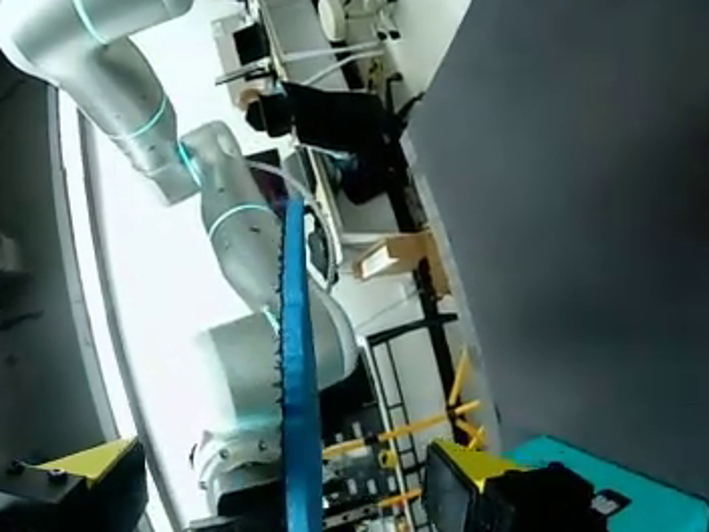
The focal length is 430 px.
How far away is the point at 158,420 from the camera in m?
2.926

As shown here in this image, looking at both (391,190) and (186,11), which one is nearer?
(186,11)

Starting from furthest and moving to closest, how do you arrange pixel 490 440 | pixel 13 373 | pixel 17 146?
pixel 17 146, pixel 13 373, pixel 490 440

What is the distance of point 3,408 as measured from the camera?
85.48 inches

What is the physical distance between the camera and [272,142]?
3.276m

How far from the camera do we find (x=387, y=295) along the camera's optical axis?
10.987 feet

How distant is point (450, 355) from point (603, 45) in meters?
3.159

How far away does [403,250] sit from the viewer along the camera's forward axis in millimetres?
2634

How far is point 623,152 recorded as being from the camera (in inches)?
14.67

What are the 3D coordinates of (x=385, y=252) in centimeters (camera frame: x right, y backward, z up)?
(19.3, -261.9, 8.1)

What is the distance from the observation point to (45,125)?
9.116 ft

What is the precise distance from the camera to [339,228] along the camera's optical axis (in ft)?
8.708

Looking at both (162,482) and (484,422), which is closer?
(484,422)

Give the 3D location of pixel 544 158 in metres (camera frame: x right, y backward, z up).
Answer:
(0.256, -0.514, 0.142)

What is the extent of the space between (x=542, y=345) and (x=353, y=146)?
6.514 feet

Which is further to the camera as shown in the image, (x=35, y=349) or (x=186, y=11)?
(x=35, y=349)

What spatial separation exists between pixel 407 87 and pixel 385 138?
0.410m

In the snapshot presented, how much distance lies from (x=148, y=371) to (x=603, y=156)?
3.302m

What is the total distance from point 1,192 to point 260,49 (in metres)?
2.501

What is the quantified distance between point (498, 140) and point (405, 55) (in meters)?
2.216

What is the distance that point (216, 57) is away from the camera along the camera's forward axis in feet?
10.895

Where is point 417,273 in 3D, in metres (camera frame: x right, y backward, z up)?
(0.491, -3.258, -0.052)

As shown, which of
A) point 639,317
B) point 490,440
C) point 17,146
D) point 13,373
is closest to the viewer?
point 639,317
